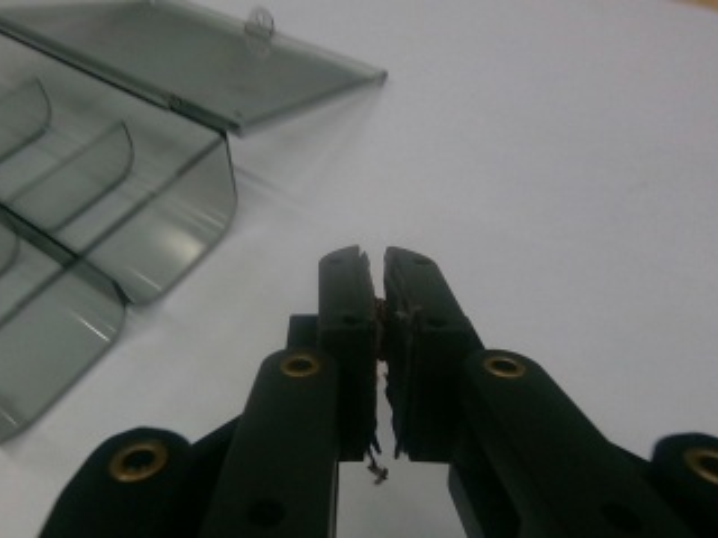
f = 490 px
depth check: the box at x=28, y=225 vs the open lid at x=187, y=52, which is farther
open lid

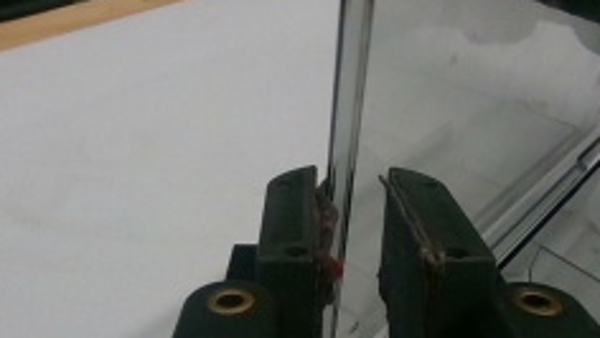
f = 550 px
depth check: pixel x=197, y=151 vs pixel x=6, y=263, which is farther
pixel x=197, y=151

